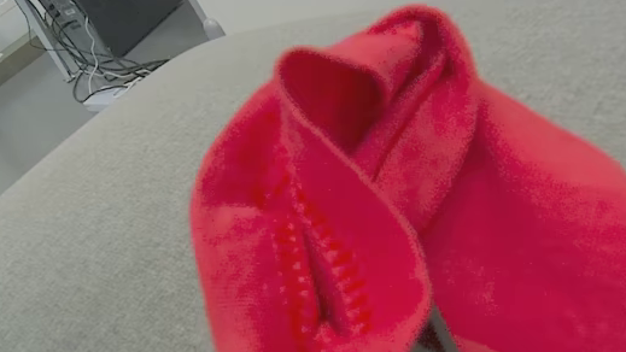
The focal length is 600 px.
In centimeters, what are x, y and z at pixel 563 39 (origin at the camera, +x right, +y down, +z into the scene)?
(13.3, -7.3, 31.4)

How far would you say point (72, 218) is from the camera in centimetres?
37.6

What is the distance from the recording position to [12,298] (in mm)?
328

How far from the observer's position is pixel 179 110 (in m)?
0.459

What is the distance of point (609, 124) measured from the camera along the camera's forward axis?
23.4 cm

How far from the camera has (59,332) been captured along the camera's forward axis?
10.93 inches

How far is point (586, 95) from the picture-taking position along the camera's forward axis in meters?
0.256

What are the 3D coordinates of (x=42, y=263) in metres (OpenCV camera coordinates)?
(-0.156, 0.050, 0.343)

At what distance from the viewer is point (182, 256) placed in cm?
28.3

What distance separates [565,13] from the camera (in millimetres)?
344

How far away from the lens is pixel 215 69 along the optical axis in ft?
1.716
